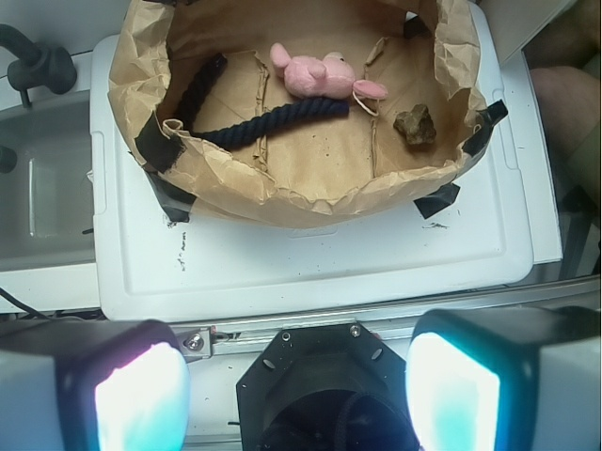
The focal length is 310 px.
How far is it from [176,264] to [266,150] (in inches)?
5.33

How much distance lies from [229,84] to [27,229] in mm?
284

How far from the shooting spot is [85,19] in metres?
0.29

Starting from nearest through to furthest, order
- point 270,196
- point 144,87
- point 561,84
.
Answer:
point 270,196
point 144,87
point 561,84

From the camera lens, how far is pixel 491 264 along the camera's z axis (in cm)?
27.8

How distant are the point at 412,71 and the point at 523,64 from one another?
12.9cm

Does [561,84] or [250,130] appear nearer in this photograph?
[250,130]

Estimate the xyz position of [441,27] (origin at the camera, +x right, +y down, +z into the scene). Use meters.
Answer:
(0.104, -0.136, 0.196)

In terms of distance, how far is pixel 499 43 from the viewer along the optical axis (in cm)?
28.4

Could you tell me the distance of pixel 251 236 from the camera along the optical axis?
11.32 inches

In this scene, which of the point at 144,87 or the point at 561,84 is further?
the point at 561,84

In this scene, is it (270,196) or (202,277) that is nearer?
(270,196)

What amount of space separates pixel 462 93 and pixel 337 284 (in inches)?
6.99

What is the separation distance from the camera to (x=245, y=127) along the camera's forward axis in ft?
0.90

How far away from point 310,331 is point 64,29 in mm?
389

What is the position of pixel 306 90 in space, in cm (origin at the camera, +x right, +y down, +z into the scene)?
(1.8, -12.2, 26.9)

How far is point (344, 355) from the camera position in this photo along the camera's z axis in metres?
0.25

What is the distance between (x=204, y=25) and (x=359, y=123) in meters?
0.17

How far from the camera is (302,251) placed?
28.6 cm

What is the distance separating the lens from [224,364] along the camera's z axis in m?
0.29

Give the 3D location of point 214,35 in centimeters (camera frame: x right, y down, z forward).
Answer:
(-6.8, -18.8, 28.9)

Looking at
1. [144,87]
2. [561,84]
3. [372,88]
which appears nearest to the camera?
[144,87]

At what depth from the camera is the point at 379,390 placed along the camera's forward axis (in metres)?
0.22
